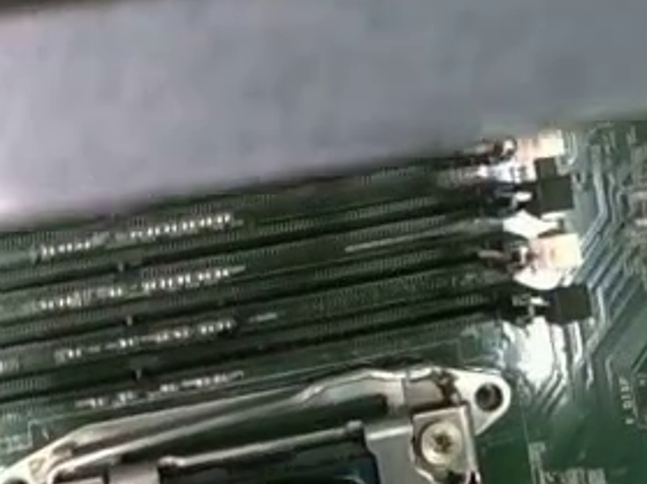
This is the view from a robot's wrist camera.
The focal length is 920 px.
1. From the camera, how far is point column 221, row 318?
178 mm
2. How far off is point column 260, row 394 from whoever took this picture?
181 mm
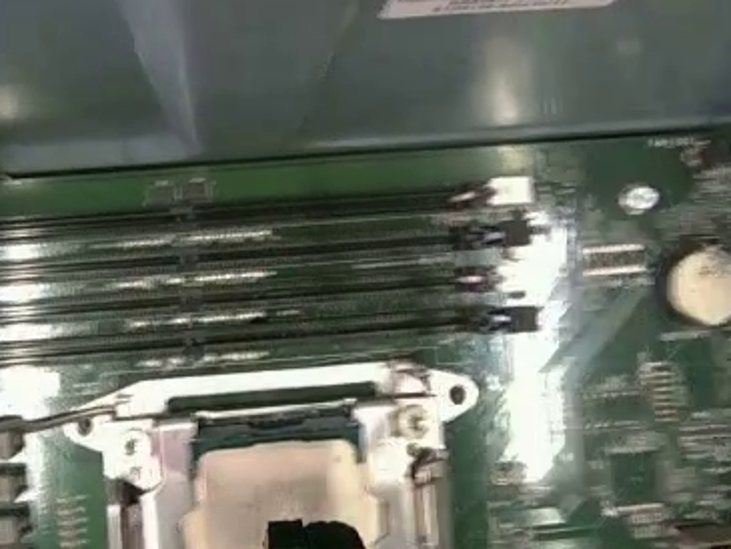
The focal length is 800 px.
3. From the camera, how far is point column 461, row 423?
209 mm
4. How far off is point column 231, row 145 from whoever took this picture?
180 mm
